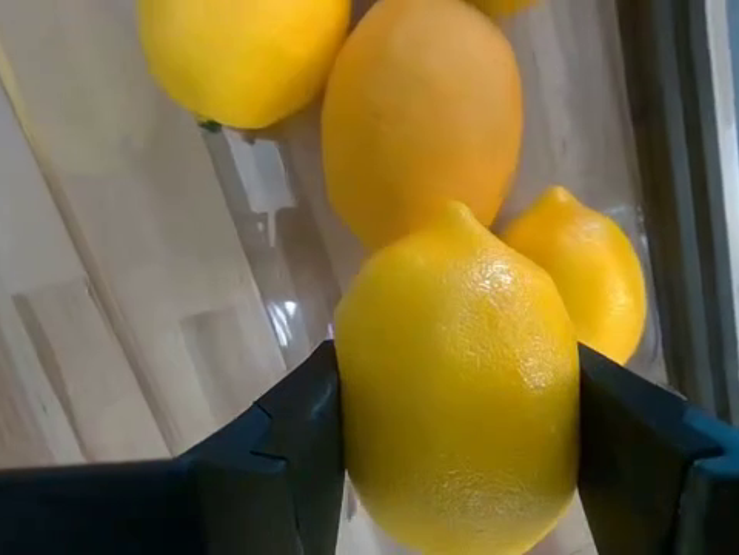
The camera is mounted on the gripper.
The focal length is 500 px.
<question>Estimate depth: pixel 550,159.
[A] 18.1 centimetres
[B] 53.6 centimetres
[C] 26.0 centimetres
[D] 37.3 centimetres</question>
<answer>A</answer>
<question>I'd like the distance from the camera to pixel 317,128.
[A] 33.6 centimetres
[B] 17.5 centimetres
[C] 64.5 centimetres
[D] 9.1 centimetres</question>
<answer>B</answer>
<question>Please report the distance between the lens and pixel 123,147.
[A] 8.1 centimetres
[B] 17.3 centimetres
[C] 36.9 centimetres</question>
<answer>B</answer>
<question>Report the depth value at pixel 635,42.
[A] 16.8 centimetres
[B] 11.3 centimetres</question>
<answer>A</answer>
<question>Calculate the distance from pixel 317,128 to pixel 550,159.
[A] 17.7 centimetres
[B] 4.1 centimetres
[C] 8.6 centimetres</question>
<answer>C</answer>
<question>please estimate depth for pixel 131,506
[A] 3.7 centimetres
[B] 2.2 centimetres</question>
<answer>A</answer>
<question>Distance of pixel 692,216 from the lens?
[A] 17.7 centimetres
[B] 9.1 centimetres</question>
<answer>A</answer>
